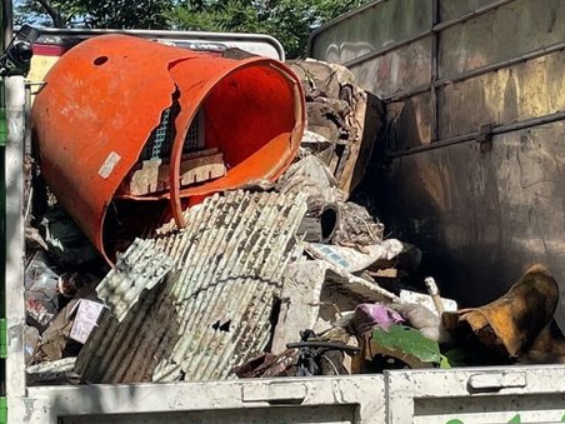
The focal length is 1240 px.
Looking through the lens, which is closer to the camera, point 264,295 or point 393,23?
point 264,295

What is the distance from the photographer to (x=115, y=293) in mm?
4370

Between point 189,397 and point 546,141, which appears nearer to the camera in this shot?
point 189,397

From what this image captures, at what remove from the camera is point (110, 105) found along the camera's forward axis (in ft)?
16.5

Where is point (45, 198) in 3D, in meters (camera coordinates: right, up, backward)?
(-1.00, 0.06, -5.27)

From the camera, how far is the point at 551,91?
16.3ft

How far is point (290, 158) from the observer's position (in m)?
5.99

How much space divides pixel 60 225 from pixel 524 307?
1.94 meters

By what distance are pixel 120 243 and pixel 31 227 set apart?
0.37 meters

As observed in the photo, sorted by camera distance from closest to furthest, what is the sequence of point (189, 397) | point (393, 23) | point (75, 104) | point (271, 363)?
point (189, 397)
point (271, 363)
point (75, 104)
point (393, 23)

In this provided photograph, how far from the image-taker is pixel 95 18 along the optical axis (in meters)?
18.3

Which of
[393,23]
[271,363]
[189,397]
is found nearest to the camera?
[189,397]

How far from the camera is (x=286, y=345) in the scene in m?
4.30

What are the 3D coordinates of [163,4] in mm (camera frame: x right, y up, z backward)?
(-1717, 2990, -18027)

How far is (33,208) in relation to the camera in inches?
206

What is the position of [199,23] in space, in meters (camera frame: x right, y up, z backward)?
(-1.11, 2.52, -16.69)

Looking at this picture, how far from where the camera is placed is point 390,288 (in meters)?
5.59

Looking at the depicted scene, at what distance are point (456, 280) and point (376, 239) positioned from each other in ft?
1.69

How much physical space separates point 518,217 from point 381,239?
1.05m

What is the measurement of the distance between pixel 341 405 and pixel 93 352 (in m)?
1.11

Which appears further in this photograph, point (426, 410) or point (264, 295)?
point (264, 295)

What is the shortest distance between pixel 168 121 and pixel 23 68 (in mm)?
1503

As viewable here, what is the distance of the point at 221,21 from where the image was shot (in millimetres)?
16711
